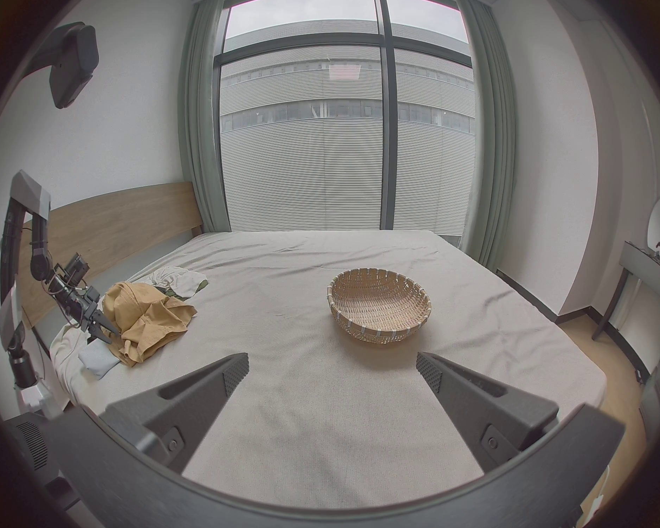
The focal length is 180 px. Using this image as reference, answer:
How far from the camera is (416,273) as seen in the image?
0.708 m

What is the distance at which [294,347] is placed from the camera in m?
0.402

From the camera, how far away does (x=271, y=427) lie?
0.771 feet

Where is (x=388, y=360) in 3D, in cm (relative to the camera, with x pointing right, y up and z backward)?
(12.6, -20.7, -35.3)

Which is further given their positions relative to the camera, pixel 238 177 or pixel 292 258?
pixel 238 177

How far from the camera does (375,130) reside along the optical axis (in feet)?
3.965

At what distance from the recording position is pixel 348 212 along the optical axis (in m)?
1.475

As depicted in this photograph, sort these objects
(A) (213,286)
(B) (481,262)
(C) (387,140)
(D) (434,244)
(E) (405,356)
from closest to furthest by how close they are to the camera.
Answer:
(E) (405,356) < (A) (213,286) < (D) (434,244) < (C) (387,140) < (B) (481,262)

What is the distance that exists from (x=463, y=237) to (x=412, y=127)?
3.195ft

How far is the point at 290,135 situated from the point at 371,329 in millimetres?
1494

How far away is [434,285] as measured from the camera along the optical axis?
0.618 m

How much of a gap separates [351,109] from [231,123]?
1.004 metres

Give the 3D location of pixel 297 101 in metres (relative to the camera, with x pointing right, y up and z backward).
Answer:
(-0.258, 1.270, -1.119)

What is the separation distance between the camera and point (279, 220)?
1498 millimetres

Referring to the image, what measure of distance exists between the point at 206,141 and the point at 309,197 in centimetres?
96.0

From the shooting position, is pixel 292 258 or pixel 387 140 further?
pixel 387 140

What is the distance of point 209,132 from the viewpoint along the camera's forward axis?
107.5 centimetres

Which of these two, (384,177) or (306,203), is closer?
(384,177)

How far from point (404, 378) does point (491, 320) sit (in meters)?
0.354

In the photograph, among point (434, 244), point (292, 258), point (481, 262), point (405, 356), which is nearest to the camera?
point (405, 356)

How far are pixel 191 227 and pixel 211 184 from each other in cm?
39.0

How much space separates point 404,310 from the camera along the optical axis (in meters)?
0.489

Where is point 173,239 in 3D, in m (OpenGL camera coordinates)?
(-1.239, 0.192, -1.162)
